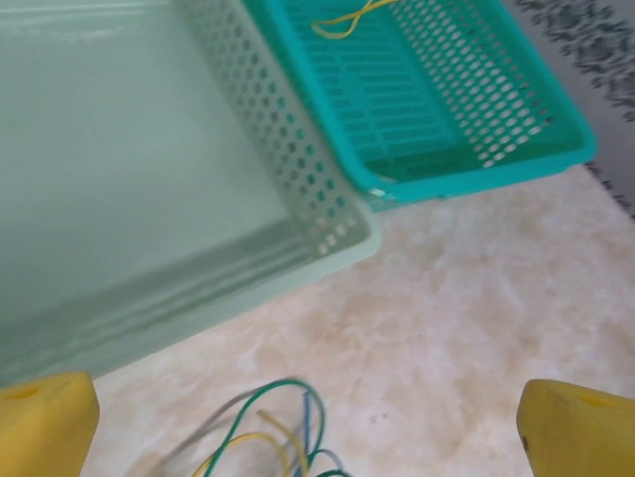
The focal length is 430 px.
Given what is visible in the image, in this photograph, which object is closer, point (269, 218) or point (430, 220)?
point (269, 218)

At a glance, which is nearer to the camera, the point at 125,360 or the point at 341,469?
the point at 125,360

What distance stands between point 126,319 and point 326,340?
0.464 feet

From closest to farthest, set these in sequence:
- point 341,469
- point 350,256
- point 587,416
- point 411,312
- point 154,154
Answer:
point 587,416, point 350,256, point 341,469, point 154,154, point 411,312

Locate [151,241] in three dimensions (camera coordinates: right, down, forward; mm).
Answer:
(-119, 2, 302)

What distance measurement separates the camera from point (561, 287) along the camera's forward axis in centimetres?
43.4

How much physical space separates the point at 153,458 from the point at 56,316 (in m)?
0.106

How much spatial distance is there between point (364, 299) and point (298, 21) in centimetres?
31.7

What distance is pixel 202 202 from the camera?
33.0cm

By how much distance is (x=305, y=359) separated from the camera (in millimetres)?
307

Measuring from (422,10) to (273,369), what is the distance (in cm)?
42.7

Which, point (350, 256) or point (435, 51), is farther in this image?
point (435, 51)

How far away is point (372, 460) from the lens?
0.958 feet

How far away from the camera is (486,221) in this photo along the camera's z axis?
43.7 centimetres

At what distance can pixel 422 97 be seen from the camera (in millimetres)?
481

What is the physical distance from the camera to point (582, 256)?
467 mm

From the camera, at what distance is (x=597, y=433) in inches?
2.83

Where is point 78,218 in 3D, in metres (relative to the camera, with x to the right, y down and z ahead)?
(-0.166, -0.014, 0.290)

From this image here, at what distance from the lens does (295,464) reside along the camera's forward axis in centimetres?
27.4

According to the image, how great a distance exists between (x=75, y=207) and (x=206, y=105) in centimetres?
14.3

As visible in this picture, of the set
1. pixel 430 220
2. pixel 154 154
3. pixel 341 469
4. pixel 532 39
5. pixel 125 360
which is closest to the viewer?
pixel 125 360

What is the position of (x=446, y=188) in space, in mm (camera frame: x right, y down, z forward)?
(85, -33, 283)

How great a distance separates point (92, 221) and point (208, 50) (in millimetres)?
189
